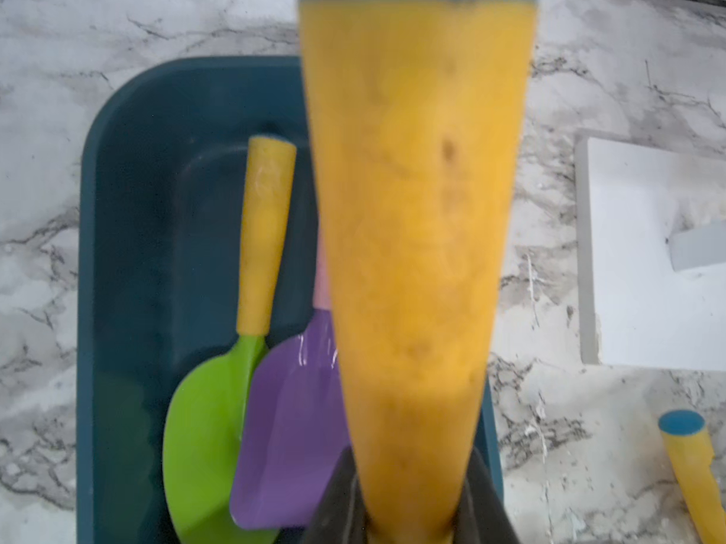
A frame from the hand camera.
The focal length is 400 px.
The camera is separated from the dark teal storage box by 208 millimetres.
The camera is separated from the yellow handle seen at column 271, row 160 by 209 millimetres.
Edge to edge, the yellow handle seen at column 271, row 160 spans 22 millimetres.
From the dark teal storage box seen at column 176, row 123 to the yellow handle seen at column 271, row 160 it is 52 millimetres.
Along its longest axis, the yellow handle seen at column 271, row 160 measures 99 millimetres.
